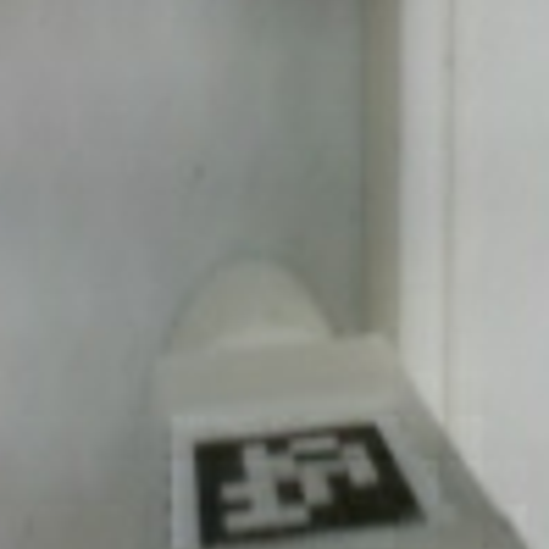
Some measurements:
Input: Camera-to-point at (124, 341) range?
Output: About 148 mm from the camera.
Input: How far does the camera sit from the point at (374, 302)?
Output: About 143 mm.
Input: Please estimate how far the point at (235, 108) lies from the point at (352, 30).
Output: The distance is about 21 mm.
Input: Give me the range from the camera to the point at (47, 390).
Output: 147 mm, roughly.
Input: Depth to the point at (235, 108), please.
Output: The depth is 146 mm.
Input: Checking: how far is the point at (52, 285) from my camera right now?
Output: The point at (52, 285) sits about 146 mm away.
